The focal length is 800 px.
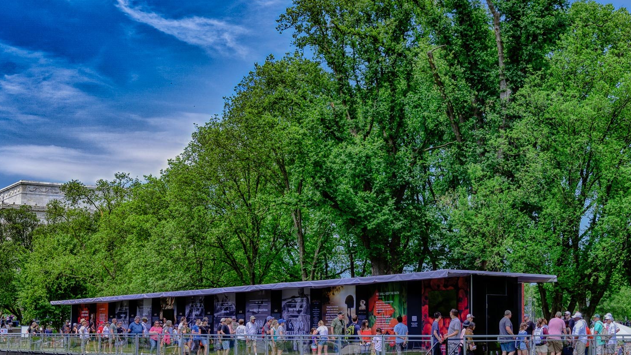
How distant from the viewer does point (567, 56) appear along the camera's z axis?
35453mm

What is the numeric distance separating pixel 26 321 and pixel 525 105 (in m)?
52.5

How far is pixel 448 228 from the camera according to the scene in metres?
38.3

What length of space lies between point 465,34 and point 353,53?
705cm

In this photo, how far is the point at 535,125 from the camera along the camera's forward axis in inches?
1343

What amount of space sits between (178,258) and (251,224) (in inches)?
196

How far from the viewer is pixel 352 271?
50137 mm

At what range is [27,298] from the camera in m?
67.1

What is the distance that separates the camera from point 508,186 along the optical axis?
34.2 metres

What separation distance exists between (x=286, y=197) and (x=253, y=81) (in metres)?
10.1

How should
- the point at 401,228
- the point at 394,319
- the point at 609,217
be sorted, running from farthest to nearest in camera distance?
the point at 401,228 > the point at 609,217 > the point at 394,319

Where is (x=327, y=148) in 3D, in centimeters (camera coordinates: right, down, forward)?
(62, -157, 4244)

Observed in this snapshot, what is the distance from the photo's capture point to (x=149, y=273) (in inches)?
2031

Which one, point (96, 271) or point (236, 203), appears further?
point (96, 271)

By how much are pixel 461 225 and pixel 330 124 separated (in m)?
11.3

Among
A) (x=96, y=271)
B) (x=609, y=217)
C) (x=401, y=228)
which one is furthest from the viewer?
(x=96, y=271)

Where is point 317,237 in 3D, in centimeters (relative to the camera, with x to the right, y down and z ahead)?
(14, 378, 4982)

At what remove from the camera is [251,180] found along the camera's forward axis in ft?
167

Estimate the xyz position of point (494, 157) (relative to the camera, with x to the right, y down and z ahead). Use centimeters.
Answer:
(801, -91, 3537)

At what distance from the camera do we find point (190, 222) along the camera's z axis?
4961 cm

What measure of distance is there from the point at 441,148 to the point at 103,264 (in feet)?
112

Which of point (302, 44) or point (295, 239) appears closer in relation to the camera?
point (302, 44)

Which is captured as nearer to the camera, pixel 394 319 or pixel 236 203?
pixel 394 319
